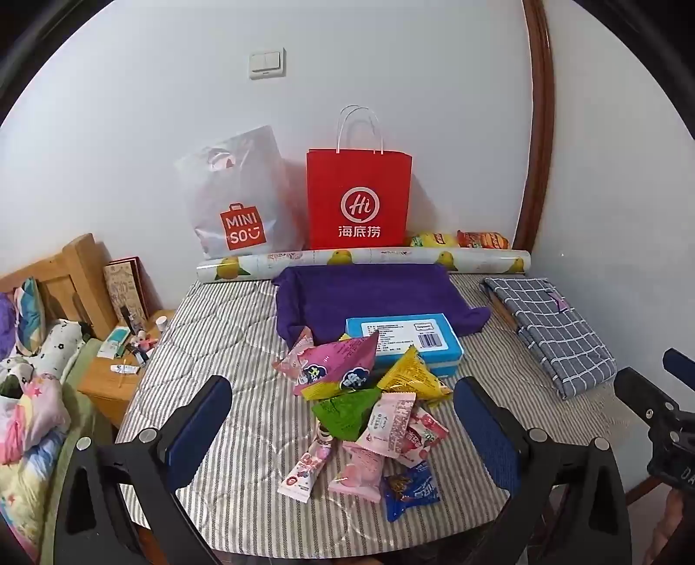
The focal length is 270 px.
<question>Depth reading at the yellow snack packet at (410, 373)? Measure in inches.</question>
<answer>11.8 inches</answer>
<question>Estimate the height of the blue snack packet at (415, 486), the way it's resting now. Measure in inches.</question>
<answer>0.9 inches</answer>
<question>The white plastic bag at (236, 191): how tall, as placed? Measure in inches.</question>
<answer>12.1 inches</answer>
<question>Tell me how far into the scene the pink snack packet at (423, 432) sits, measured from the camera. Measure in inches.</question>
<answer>10.9 inches</answer>
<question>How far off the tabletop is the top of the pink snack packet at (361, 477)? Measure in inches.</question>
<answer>1.1 inches</answer>
